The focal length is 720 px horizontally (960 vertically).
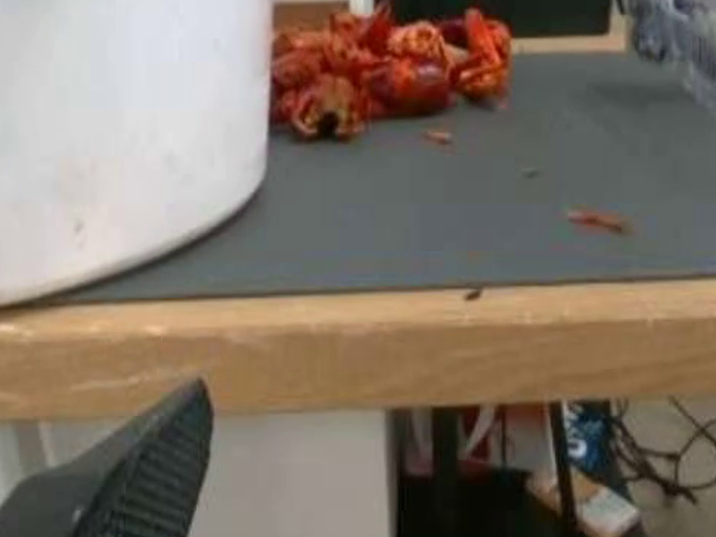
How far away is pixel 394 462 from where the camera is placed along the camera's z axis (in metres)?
1.097

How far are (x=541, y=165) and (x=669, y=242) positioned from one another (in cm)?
8.8

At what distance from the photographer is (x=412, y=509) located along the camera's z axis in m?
1.270

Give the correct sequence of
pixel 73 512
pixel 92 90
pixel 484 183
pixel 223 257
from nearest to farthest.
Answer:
1. pixel 73 512
2. pixel 92 90
3. pixel 223 257
4. pixel 484 183

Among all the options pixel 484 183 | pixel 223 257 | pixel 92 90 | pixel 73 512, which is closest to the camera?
pixel 73 512

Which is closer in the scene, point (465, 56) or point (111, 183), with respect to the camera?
point (111, 183)

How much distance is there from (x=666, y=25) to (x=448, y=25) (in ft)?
0.554

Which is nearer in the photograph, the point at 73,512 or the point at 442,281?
the point at 73,512

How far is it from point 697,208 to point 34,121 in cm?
22.6

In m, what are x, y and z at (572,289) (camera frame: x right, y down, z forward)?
(0.067, 0.005, 0.217)

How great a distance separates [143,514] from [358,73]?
13.08 inches

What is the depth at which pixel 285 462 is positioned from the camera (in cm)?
101.5

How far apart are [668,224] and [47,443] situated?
941mm

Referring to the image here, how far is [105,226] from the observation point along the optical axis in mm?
233

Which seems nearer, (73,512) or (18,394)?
(73,512)

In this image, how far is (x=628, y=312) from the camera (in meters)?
0.203

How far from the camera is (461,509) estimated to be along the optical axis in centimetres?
125.8

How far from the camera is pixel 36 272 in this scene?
0.226 metres

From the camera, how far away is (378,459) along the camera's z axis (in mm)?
1000

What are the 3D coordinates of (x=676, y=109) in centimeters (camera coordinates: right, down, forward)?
(18.3, -6.9, 39.6)

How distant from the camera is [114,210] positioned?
0.233 meters

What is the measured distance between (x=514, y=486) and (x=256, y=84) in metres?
1.126

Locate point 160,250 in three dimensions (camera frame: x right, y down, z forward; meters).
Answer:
(-0.065, -0.004, 0.249)
